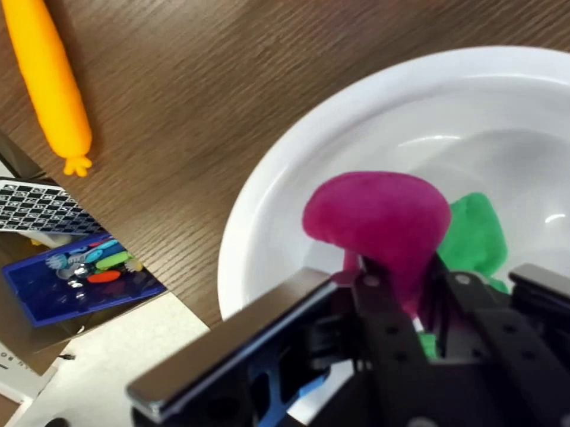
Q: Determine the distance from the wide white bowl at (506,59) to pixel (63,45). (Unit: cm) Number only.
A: 20.2
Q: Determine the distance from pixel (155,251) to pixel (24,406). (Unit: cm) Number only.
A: 122.2
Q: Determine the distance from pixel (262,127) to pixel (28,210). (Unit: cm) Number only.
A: 70.1
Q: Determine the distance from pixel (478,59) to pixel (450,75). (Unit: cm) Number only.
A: 1.0
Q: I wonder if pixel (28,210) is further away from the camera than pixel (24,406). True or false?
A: false
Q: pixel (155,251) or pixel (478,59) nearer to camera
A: pixel (478,59)
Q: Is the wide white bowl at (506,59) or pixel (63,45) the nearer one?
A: wide white bowl at (506,59)
